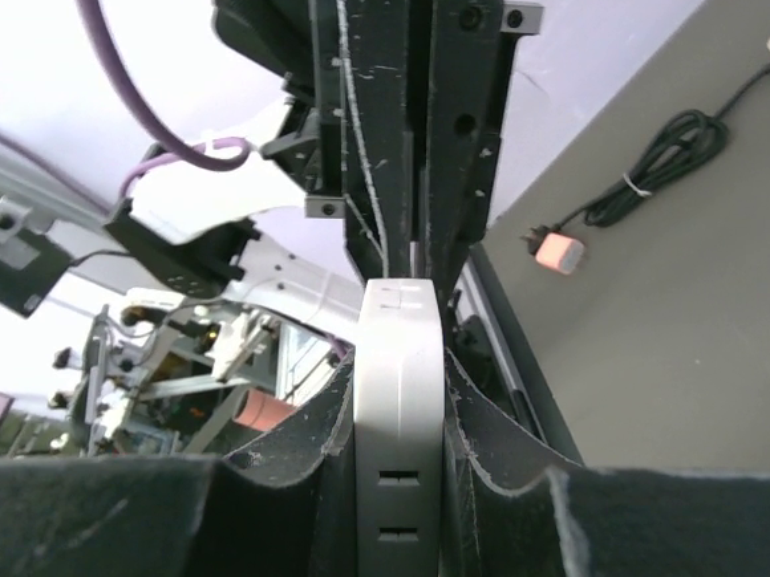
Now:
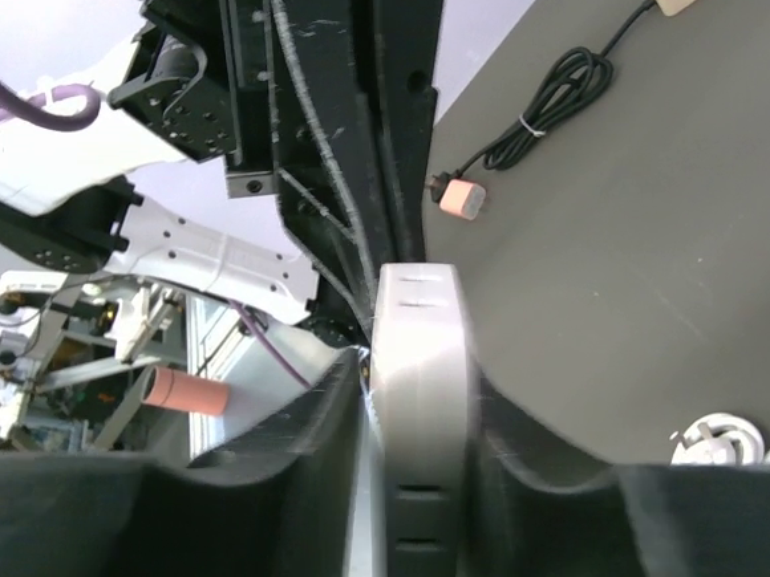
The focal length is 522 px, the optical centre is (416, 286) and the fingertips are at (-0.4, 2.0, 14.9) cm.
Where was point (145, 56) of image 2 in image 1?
[296, 117]
